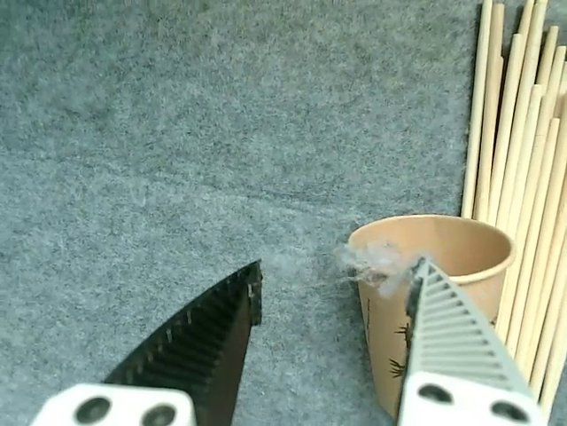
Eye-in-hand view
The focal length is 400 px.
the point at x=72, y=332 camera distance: 25.0 cm
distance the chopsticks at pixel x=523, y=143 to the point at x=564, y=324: 10.2 cm
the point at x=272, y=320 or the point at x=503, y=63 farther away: the point at x=272, y=320
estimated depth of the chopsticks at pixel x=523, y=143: 20.1 cm
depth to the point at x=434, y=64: 20.6 cm
